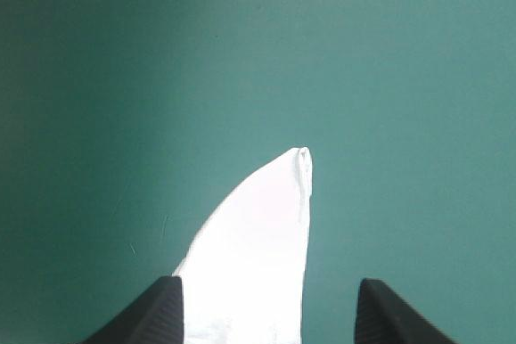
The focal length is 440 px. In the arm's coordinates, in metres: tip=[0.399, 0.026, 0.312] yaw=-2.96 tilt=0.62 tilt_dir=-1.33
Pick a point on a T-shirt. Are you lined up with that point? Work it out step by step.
T-shirt: pixel (257, 259)
Spot straight below the gripper: (276, 308)
Gap right in the picture: about -0.017 m
Gap up in the picture: about 0.037 m
Picture right, in the arm's axes = (cos(yaw), sin(yaw)) = (cos(-2.96), sin(-2.96)) = (-0.984, -0.181)
Picture up, in the arm's axes = (-sin(yaw), cos(yaw)) = (0.181, -0.984)
Move = gap right * picture right + gap up * picture up = -0.017 * (-0.984, -0.181) + 0.037 * (0.181, -0.984) = (0.023, -0.033) m
Goal = tip + move = (0.399, 0.026) + (0.023, -0.033) = (0.422, -0.007) m
Distance to move = sqrt(0.023^2 + (-0.033)^2) = 0.040 m
Lined up (within 0.02 m)? 0.040 >= 0.02, so no
